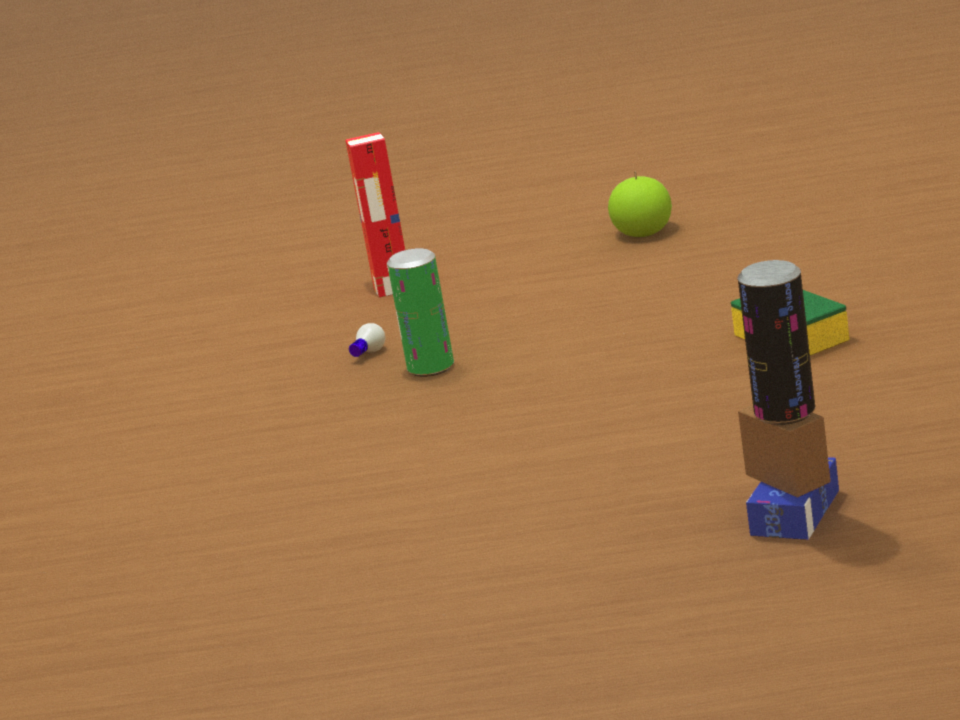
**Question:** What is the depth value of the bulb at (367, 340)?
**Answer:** 7.5 feet.

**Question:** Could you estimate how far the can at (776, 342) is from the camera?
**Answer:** 5.6 feet.

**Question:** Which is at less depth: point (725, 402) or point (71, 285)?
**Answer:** Point (725, 402).

